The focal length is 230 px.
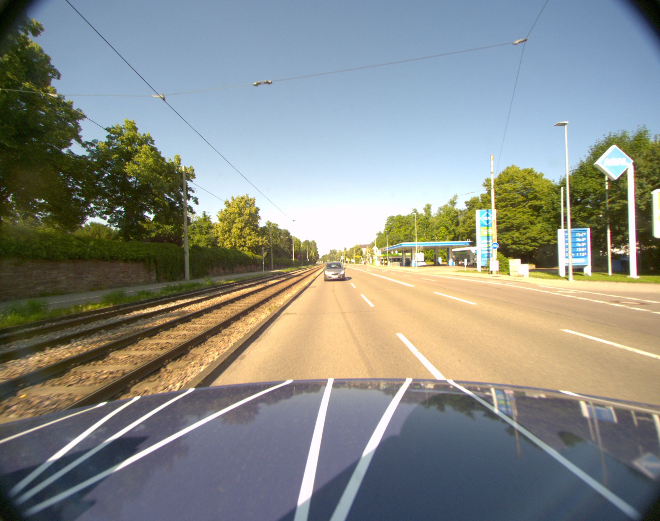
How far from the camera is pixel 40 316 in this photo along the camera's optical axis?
276 inches

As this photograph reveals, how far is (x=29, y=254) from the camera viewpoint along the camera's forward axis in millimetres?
10262

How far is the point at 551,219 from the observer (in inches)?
831

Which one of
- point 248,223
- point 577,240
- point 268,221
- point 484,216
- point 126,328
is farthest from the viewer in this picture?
point 268,221

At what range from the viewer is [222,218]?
47.3 m

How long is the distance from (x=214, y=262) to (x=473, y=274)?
28746 mm

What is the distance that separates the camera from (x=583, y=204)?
1872cm

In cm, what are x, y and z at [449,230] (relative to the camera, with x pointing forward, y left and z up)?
(7699, -3931, 1097)

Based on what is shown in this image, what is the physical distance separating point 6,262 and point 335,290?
47.4 feet

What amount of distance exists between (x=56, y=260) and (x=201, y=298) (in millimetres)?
6862

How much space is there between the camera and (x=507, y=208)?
35559 millimetres

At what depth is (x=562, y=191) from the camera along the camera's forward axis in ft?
60.1

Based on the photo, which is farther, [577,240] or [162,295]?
[577,240]

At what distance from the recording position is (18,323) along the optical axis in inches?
252

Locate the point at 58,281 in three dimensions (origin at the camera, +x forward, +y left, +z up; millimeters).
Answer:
(11615, 13686, -937)

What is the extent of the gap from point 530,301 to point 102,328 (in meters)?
15.0

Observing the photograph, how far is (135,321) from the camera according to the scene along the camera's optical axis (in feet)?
25.4

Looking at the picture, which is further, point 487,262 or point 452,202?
point 452,202

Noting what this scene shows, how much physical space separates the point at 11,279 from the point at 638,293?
28667 mm

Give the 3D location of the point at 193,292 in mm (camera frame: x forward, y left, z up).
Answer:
(13624, 8105, -1757)

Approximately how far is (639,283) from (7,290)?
31.0 meters

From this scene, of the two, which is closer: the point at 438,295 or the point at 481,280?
the point at 438,295

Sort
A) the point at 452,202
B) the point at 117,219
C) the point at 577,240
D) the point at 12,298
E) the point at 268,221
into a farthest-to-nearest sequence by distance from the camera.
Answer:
1. the point at 452,202
2. the point at 268,221
3. the point at 117,219
4. the point at 577,240
5. the point at 12,298
